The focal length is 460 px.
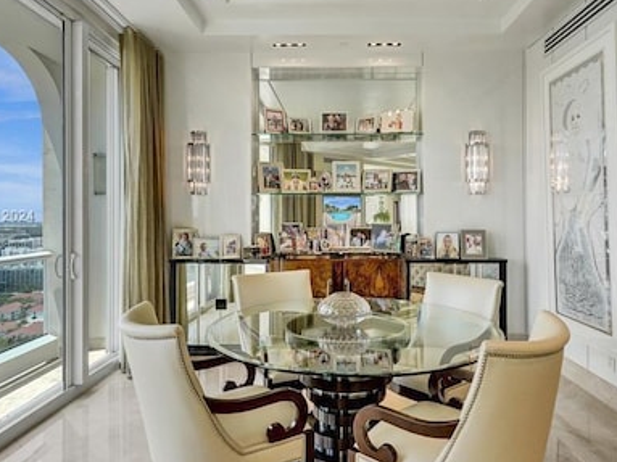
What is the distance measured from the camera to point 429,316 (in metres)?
2.59

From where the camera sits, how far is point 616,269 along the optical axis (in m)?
2.86

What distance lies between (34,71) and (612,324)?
425 centimetres

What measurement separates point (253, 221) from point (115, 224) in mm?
1233

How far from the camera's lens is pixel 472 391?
1.38 m

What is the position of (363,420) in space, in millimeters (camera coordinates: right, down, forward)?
(206, 690, 1696)

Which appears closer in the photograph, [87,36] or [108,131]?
[87,36]

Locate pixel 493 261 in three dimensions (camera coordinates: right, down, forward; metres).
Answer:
(1.76, 0.29, 4.25)

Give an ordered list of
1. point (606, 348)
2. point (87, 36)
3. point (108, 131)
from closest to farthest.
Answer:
point (606, 348) < point (87, 36) < point (108, 131)

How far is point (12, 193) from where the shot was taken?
10.0 ft

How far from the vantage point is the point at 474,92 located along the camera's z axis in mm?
4421

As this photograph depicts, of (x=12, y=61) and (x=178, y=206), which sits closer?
(x=12, y=61)

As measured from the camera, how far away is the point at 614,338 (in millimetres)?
2885

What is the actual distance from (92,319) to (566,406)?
12.6ft

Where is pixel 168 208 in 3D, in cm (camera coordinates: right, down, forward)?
(-136, -23, 465)

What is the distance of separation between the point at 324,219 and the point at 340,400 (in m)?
2.69

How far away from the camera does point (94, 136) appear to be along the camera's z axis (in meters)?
4.02

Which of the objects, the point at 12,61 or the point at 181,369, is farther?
the point at 12,61

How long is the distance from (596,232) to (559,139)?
0.87 metres

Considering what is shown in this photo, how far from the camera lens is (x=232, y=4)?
380 centimetres

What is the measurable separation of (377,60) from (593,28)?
191cm

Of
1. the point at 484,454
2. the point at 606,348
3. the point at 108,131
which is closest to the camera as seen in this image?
the point at 484,454

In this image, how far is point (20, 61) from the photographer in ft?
10.5
